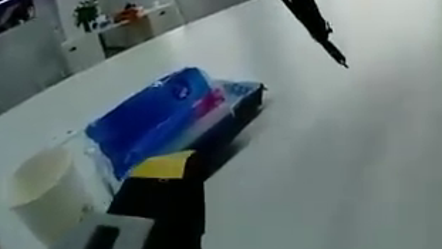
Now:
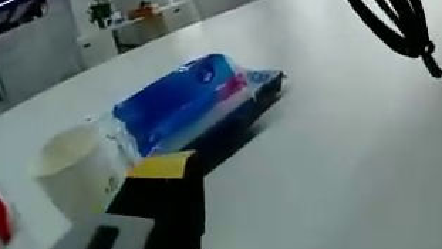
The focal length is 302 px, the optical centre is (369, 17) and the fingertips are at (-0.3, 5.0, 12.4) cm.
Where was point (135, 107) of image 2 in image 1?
[109, 127]
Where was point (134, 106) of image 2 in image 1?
[107, 125]
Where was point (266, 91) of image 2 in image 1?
[246, 106]
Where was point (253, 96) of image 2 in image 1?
[232, 111]
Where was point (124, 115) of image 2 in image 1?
[97, 136]
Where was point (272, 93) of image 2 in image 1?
[253, 106]
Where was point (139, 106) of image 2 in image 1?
[113, 125]
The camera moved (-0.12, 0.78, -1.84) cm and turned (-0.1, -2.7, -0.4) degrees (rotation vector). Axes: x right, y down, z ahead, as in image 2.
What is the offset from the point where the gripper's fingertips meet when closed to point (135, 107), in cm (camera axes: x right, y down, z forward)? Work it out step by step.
Match in image 1: (109, 127)
Lens distortion: too large to triangulate
Depth ≈ 19.6 cm
Right of the camera ≈ -20.4 cm
Down from the camera ≈ 7.9 cm
From the fingertips = (right, down, depth) - fingertips = (-20.4, 7.9, 19.6) - (-0.3, 5.0, 12.4) = (-20.1, 2.9, 7.2) cm
Between the fingers? no
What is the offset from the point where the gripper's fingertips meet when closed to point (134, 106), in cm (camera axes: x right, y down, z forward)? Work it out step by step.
Match in image 1: (107, 125)
Lens distortion: too large to triangulate
Depth ≈ 19.6 cm
Right of the camera ≈ -20.6 cm
Down from the camera ≈ 7.7 cm
From the fingertips = (right, down, depth) - fingertips = (-20.6, 7.7, 19.6) - (-0.3, 5.0, 12.4) = (-20.3, 2.7, 7.2) cm
Between the fingers? no
